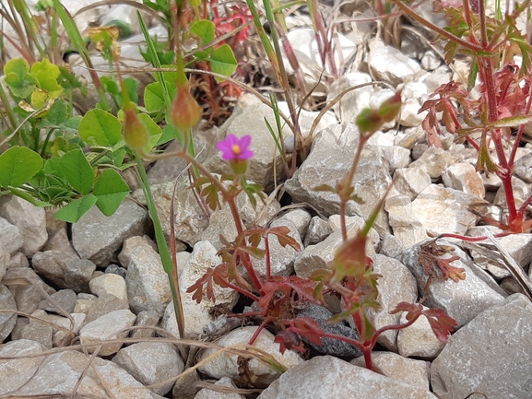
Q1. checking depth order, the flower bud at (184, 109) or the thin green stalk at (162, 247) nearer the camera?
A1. The flower bud

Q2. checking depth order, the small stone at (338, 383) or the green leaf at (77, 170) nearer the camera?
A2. The small stone

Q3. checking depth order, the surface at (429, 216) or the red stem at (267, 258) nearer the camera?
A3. The red stem at (267, 258)

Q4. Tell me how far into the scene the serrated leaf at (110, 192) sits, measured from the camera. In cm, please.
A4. Approximately 27.3 cm

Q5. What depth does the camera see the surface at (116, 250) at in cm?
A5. Approximately 30.6 cm

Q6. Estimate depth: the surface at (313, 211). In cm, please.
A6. Approximately 30.8 cm

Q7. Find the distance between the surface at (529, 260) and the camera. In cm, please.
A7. Approximately 28.0 cm

